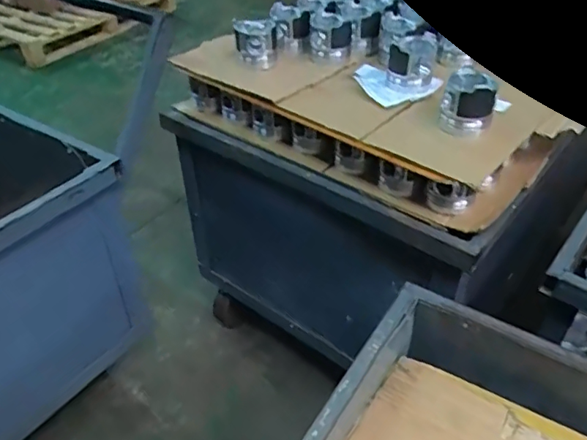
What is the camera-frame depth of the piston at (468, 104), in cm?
86.6
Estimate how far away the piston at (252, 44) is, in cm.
108.0
